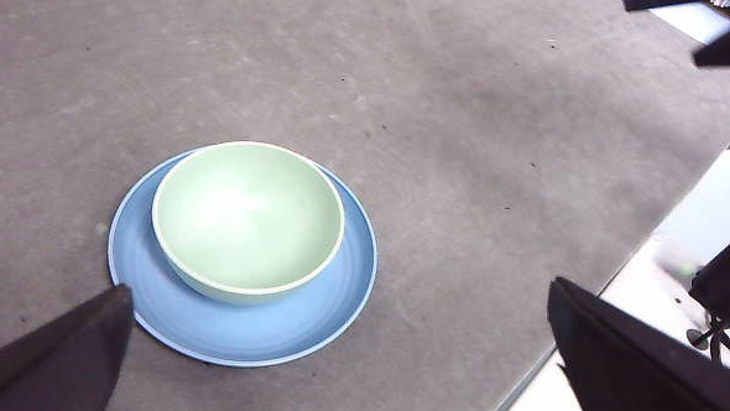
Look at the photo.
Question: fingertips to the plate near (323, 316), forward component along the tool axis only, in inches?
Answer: 9.7 in

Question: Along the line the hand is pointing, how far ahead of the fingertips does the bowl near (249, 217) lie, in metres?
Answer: 0.322 m

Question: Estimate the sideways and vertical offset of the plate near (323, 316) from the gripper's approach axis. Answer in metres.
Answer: 0.016 m to the left; 0.183 m down

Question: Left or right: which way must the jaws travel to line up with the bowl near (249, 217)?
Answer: Left

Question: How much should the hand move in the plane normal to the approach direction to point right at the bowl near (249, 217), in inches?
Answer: 3.2 in to the left; 5.5 in down

